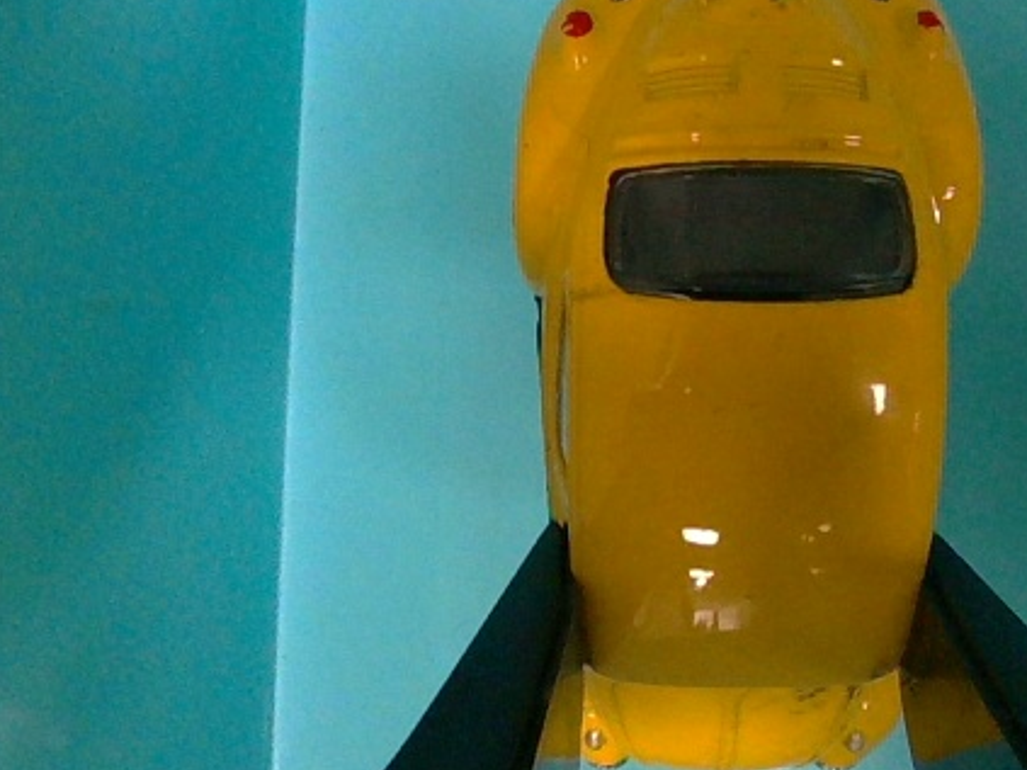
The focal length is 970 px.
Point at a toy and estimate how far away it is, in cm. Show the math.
Location: (749, 180)
Edge pixels: (540, 344), (945, 344)
Size in pixels = 945 - 540 = 405 px
Actual size ≈ 3.6 cm
Depth = focal length · actual size / size in pixels = 970 · 3.6 / 405 = 8.6 cm
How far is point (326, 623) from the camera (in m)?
0.18
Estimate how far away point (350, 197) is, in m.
0.19
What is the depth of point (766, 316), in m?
0.08
